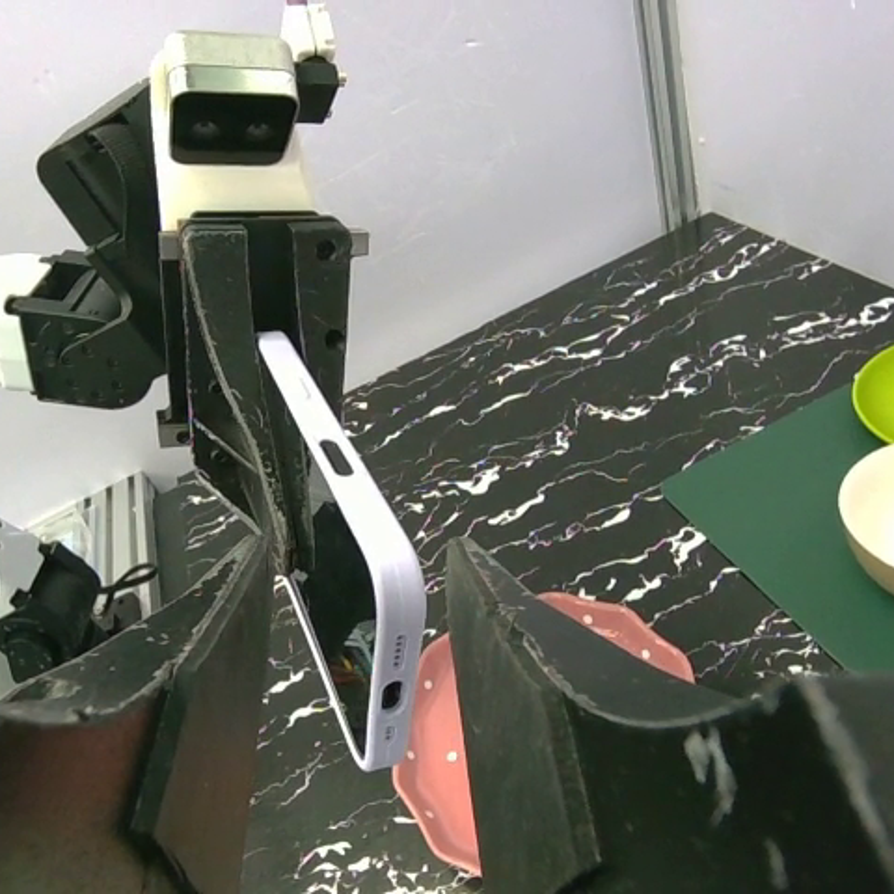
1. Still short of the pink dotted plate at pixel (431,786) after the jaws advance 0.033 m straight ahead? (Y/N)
Y
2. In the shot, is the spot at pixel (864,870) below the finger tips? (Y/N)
Y.
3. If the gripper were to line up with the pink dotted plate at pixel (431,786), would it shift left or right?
Right, no doubt.
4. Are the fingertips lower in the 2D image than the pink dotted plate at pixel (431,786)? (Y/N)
N.
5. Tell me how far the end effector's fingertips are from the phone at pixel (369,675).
Something like 0.049 m.
